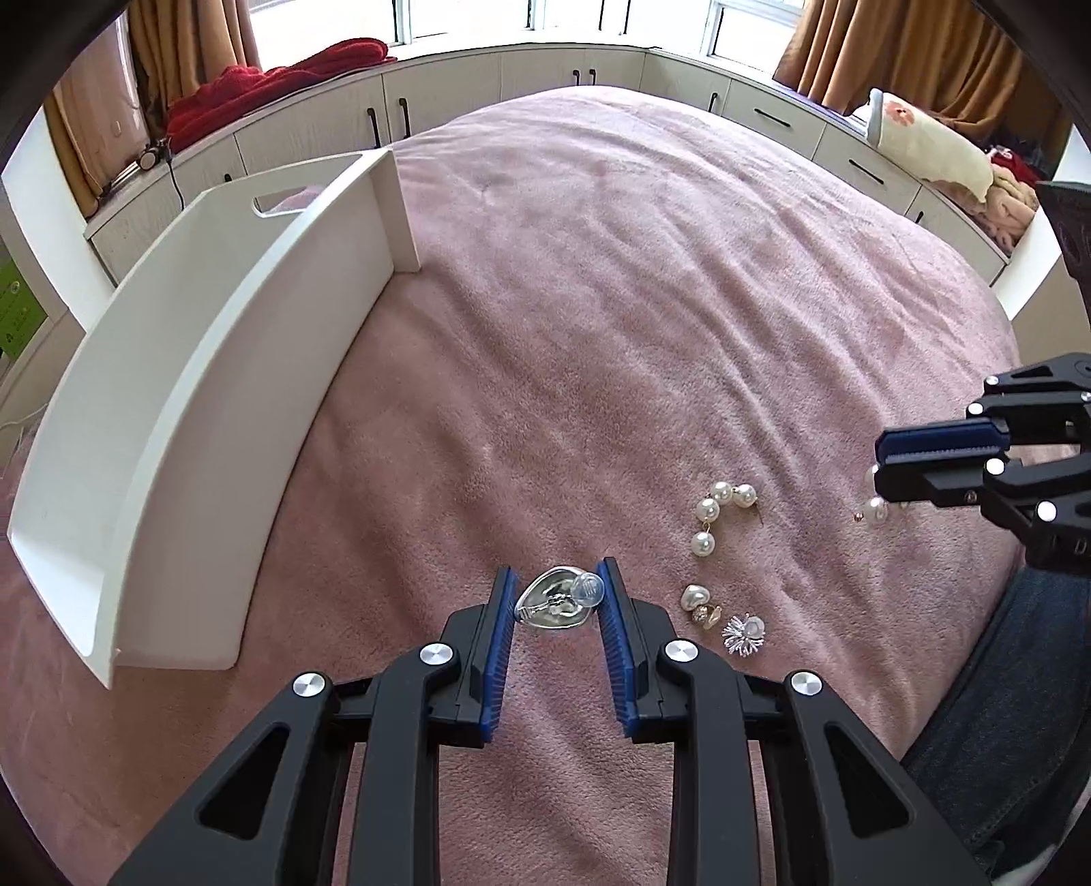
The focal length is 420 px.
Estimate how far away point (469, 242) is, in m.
0.272
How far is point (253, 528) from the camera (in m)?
0.168
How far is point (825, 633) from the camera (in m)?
0.165
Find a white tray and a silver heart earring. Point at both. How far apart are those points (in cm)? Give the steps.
White tray: pixel (206, 382), depth ≈ 11.4 cm
Silver heart earring: pixel (555, 601), depth ≈ 11.7 cm
Offset in the image plane ≈ 14.7 cm
Depth offset = 11.7 − 11.4 = 0.3 cm
Total distance = √(offset in the image plane² + depth offset²) = √(14.7² + 0.3²) = 14.7 cm
